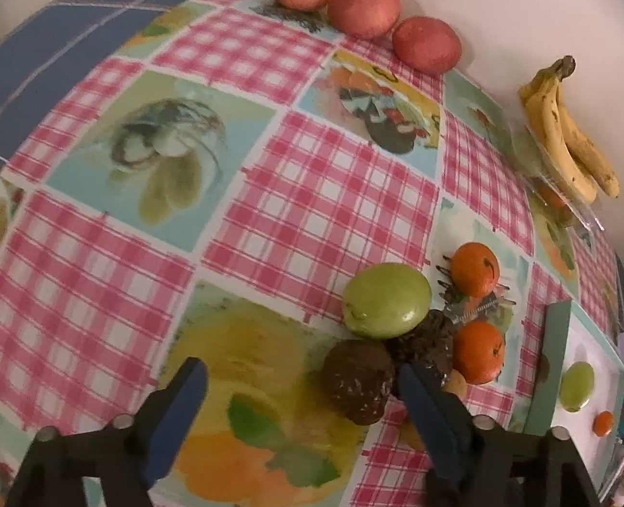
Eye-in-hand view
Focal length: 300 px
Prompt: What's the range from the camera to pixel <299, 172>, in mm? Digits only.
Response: 175

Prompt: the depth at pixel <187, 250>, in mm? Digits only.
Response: 141

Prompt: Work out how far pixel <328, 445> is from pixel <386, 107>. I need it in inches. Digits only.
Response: 9.6

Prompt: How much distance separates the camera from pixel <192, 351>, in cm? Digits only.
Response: 12.6

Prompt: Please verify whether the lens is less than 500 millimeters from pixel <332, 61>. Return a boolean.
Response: True

